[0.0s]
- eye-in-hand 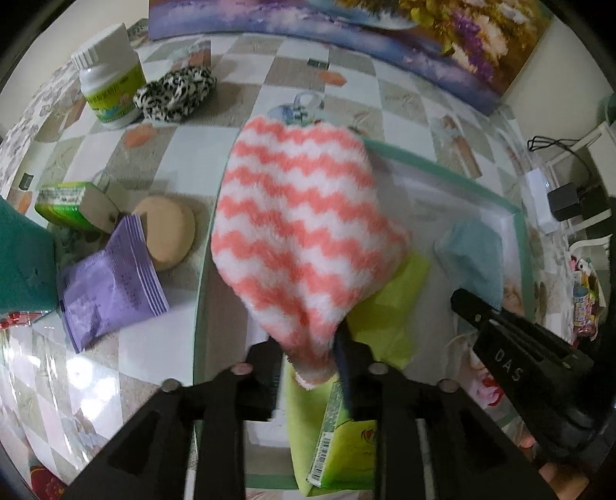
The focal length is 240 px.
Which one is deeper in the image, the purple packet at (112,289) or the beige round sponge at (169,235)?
the beige round sponge

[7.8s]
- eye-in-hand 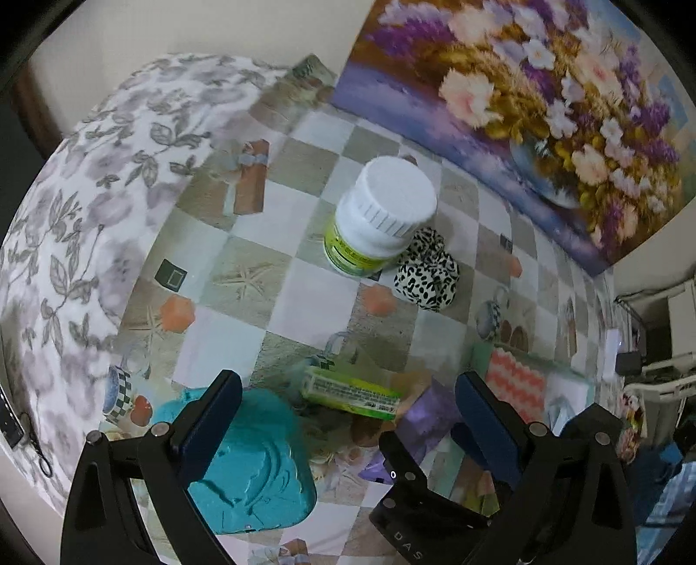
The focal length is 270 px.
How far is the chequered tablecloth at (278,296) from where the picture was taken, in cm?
21.5 centimetres

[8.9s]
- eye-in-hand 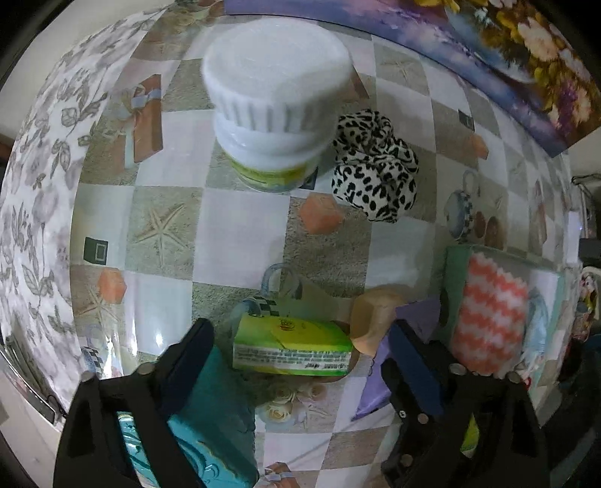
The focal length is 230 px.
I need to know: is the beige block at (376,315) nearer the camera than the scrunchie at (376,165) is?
no

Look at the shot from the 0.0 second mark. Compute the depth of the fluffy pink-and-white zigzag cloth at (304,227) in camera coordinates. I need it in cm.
10.5 centimetres

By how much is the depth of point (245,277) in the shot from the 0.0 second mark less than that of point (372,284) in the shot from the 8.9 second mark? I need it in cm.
7.2 centimetres

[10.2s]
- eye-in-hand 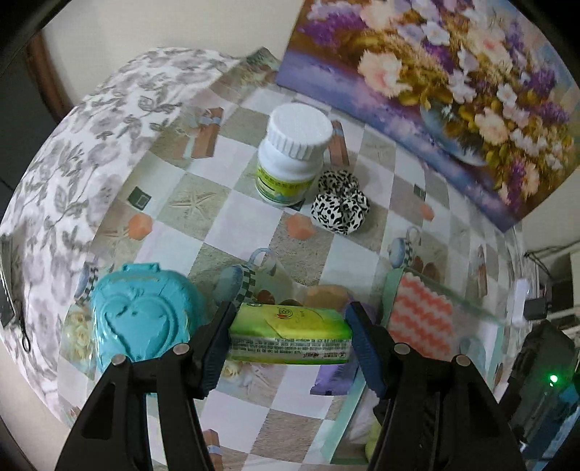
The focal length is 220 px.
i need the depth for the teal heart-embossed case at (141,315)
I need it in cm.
10.5 centimetres

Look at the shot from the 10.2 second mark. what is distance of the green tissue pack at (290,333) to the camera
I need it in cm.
10.0 centimetres

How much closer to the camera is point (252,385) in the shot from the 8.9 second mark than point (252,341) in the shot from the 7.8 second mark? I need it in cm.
4.2 centimetres

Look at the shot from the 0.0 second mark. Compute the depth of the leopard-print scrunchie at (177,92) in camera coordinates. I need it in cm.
12.1 centimetres

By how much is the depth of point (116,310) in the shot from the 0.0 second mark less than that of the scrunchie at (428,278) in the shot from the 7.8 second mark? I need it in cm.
9.9 centimetres

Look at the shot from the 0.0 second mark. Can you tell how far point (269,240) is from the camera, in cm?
10.1 centimetres

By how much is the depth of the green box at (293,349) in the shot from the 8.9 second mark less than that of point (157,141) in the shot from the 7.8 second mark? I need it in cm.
9.7 centimetres

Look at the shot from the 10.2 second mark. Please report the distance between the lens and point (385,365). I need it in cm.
6.8 centimetres

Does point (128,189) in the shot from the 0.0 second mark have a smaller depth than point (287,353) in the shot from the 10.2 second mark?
no

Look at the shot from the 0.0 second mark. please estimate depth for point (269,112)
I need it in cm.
17.4 centimetres

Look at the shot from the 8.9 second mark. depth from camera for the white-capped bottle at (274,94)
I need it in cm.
5.3 centimetres

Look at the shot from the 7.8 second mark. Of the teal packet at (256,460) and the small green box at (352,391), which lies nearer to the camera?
the teal packet

